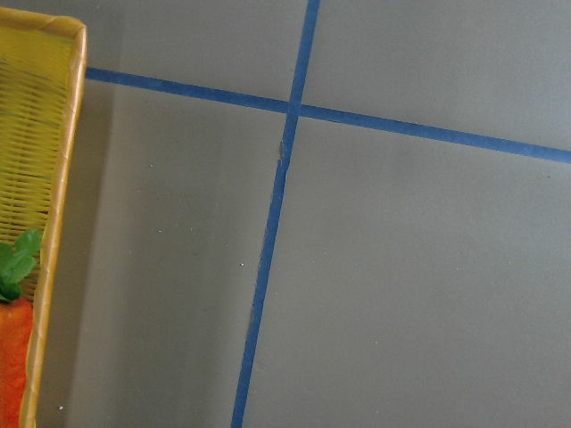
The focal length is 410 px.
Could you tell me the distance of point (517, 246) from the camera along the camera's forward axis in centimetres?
35.8

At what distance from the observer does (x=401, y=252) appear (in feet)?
1.180

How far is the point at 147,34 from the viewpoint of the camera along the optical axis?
1.149 ft

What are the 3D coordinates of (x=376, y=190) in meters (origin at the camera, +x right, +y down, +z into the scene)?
(0.077, -0.019, 0.356)

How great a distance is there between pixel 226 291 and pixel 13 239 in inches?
7.40

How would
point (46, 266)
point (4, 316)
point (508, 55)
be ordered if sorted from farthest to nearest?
point (508, 55)
point (4, 316)
point (46, 266)

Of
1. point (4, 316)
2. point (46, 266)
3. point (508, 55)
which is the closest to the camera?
point (46, 266)

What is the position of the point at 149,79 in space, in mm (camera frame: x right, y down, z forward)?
(-117, -113, 352)

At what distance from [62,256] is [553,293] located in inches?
17.00

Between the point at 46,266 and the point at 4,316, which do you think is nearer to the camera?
the point at 46,266

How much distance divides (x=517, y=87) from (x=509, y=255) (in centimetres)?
14.4

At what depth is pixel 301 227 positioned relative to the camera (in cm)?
36.0

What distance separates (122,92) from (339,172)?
19.8 centimetres

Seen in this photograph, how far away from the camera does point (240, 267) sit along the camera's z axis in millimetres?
362

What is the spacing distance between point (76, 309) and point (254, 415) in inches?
7.26

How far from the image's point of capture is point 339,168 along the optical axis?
1.167 feet

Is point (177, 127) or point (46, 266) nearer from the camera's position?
point (46, 266)

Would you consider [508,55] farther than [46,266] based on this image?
Yes

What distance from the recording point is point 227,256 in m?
0.361

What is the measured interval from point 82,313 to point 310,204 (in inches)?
8.78

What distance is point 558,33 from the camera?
1.135ft

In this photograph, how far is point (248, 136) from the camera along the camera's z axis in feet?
1.164

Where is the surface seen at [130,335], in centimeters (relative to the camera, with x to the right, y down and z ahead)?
(-13.8, 10.9, 36.6)
